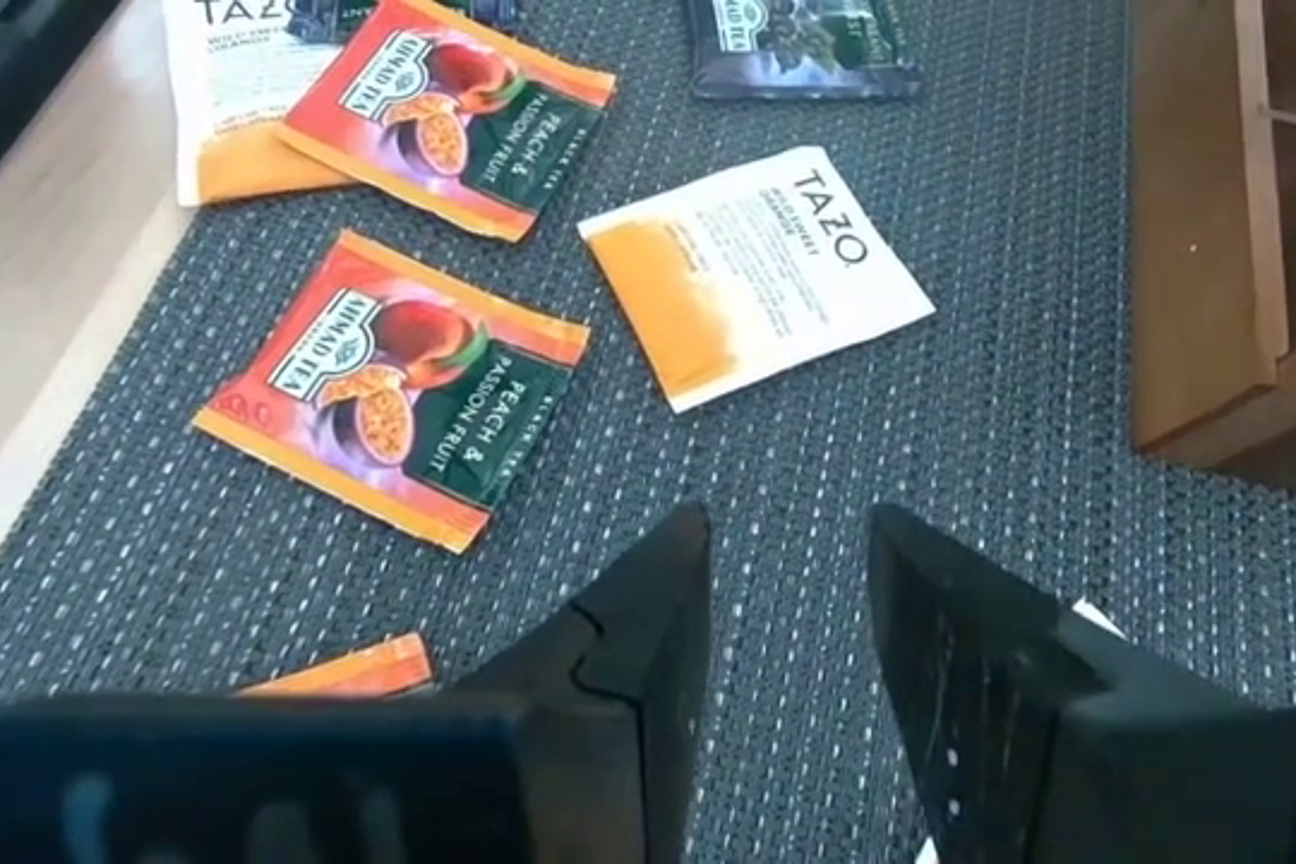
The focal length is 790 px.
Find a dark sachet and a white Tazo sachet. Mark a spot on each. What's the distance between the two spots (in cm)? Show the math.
Dark sachet: pixel (778, 49), depth: about 25.9 cm
White Tazo sachet: pixel (757, 277), depth: about 22.3 cm
Offset across the image: about 8.3 cm
Depth offset = 25.9 - 22.3 = 3.6 cm
Total distance = sqrt(offset across the image^2 + depth offset^2) = sqrt(8.3^2 + 3.6^2) = 9.0 cm
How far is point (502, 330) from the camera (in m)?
0.207
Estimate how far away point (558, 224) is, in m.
0.227
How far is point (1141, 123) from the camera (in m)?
0.261
